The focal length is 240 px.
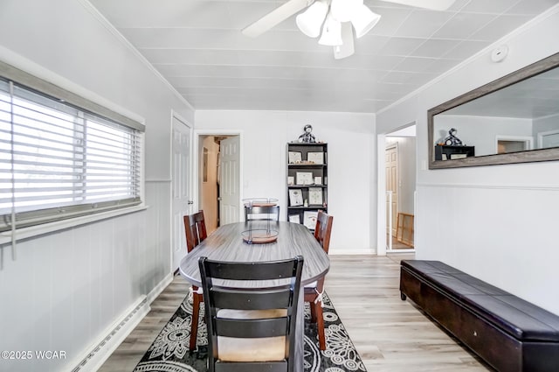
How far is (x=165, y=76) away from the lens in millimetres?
2658

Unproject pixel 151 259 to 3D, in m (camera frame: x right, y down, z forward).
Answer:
(-1.31, 0.75, 2.46)

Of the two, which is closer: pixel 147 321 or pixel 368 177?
pixel 147 321

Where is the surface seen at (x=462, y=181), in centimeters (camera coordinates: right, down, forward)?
(177, -4, 233)

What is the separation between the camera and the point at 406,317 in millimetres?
2178

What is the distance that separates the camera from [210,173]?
5.21 metres

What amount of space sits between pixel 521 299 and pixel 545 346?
1.57ft

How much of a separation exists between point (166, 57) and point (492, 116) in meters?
2.94

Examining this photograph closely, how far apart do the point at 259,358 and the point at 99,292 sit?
1.28m

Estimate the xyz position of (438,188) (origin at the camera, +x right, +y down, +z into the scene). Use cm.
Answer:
(176, 3, 267)

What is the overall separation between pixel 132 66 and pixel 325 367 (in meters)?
2.76

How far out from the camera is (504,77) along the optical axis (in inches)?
75.3

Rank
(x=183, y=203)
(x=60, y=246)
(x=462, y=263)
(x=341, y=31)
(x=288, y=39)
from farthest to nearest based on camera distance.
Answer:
(x=183, y=203) → (x=462, y=263) → (x=288, y=39) → (x=341, y=31) → (x=60, y=246)

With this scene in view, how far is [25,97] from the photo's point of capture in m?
1.14

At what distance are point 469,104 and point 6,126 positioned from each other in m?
3.24

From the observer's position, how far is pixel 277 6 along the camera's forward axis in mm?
1579

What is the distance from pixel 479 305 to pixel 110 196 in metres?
2.72

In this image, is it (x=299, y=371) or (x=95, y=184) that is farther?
(x=95, y=184)

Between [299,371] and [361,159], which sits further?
[361,159]

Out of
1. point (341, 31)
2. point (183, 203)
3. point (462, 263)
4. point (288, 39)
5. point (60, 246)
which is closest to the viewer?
point (60, 246)

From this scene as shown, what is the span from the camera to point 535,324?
1395 mm

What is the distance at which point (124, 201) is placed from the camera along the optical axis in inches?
77.2

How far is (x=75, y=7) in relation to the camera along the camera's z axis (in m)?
1.46
